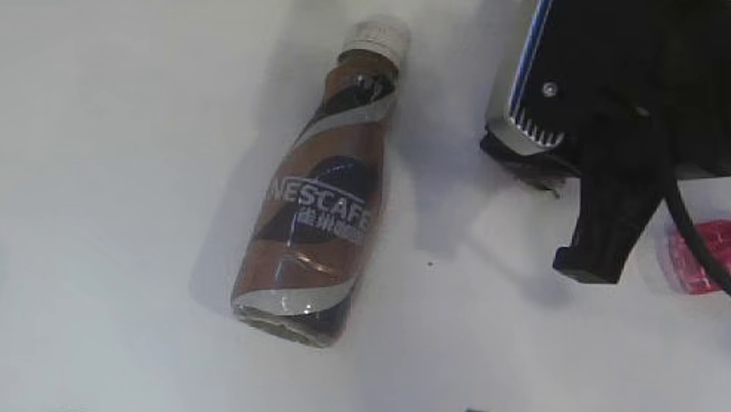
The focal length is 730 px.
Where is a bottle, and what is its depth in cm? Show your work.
Position in the image: (315, 223)
Endpoints: (284, 160), (380, 191)
Span in the image = sqrt((380 - 284)^2 + (191 - 160)^2) = 101 px
Real span: about 4.9 cm
Depth = focal length * real span / span in the image = 730 * 4.9 / 101 = 35.4 cm
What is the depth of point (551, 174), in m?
0.406
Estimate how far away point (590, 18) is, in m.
0.270
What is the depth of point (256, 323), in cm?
37.7
